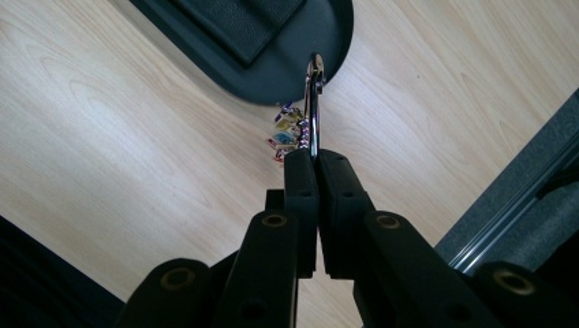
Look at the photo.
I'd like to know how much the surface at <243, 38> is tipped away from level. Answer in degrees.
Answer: About 7 deg.
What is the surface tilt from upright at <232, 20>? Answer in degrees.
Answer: About 57 deg.
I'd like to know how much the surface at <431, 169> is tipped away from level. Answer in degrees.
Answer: About 0 deg.
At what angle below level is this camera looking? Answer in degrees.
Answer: About 79 deg.
